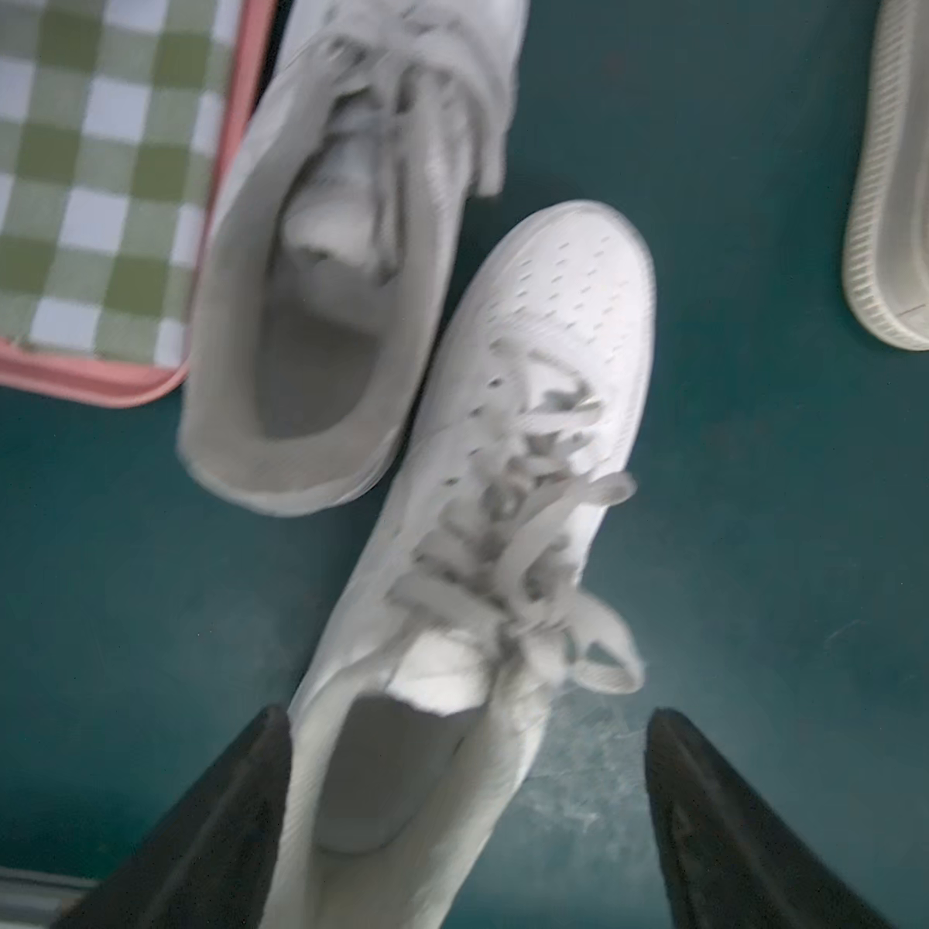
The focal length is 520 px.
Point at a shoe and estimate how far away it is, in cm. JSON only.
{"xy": [376, 137], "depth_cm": 17.2}
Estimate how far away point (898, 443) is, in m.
0.28
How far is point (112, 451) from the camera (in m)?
0.23
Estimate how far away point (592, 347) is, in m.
0.20
